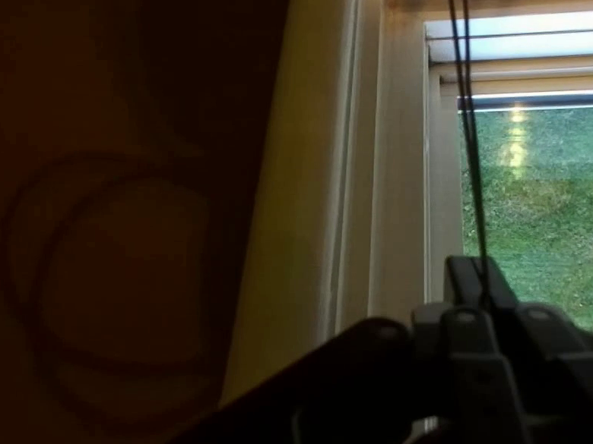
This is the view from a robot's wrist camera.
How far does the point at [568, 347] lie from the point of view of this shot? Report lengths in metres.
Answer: Close to 0.108 m.
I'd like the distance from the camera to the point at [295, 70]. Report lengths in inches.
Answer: The camera is 12.8 in from the point at [295, 70].
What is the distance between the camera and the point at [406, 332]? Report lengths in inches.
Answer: The point at [406, 332] sits about 4.6 in away.
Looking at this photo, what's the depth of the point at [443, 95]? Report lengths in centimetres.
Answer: That's 45.3 cm.
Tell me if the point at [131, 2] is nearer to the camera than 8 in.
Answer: no
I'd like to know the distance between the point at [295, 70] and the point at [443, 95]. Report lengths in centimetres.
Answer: Somewhere around 17.8 cm.
